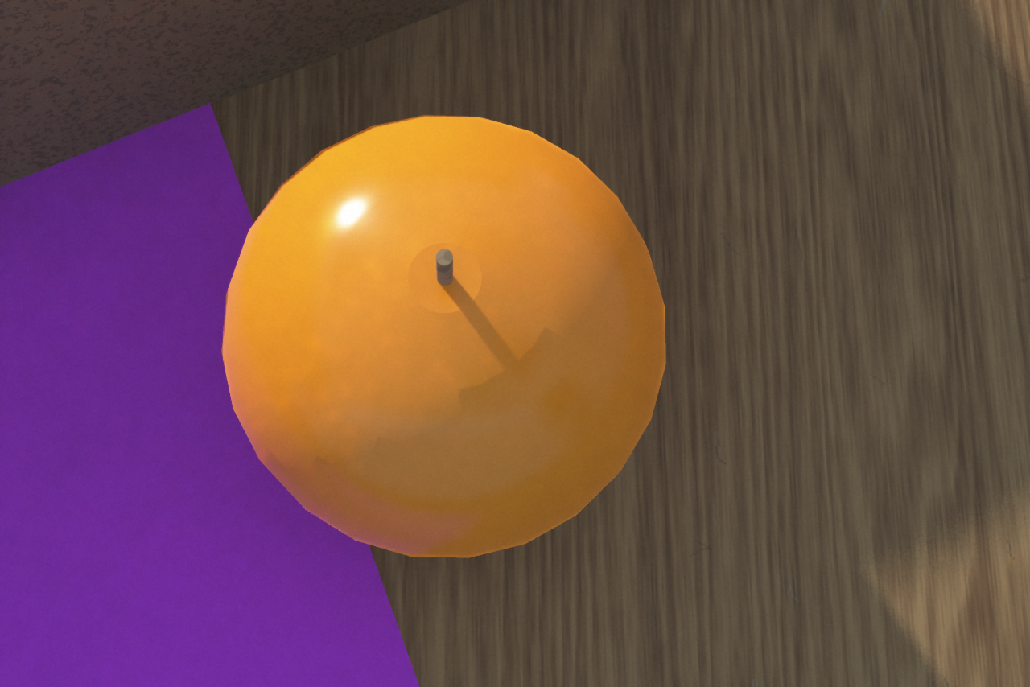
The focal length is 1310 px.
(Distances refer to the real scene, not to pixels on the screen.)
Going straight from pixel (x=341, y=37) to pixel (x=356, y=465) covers 11.5cm.
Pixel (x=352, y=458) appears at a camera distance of 20.4cm.
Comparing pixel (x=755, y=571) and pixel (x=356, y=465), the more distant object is pixel (x=755, y=571).
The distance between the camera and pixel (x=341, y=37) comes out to 28.1cm.
